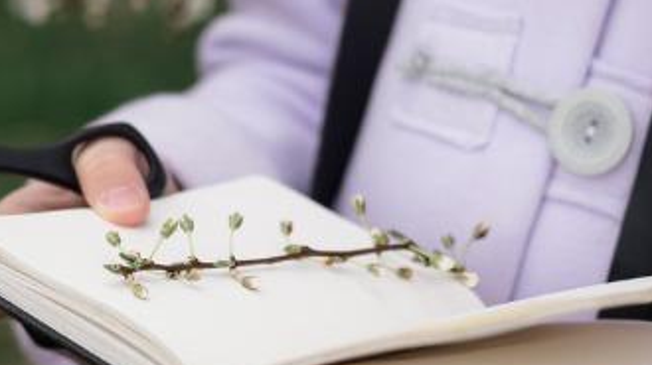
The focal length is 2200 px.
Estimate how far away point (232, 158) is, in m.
0.850
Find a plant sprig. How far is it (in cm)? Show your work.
Position in the image: (289, 251)
Endpoints: (103, 267), (487, 235)
Apparent size = √((487 - 103)² + (267 - 235)²) = 385 px
Real size ≈ 12.6 cm
Distance from the camera = focal length × real size / apparent size = 2200 × 12.6 / 385 = 72.0 cm
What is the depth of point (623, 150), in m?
0.744
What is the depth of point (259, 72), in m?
0.897
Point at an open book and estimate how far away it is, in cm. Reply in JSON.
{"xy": [398, 352], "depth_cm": 63.8}
